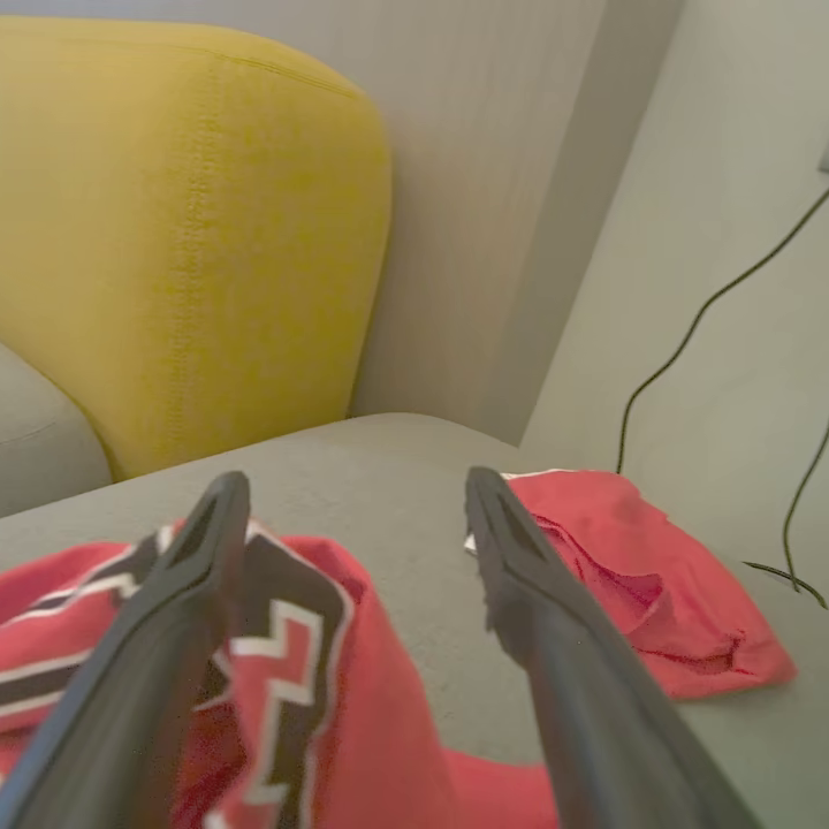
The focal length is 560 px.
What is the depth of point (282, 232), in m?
0.522
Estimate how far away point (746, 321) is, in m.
0.680
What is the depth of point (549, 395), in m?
0.871
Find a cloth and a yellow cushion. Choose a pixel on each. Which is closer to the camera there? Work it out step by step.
Cloth: pixel (707, 640), depth ≈ 31.0 cm
Yellow cushion: pixel (114, 176), depth ≈ 48.5 cm
Compare the depths: 31.0 < 48.5
Answer: cloth
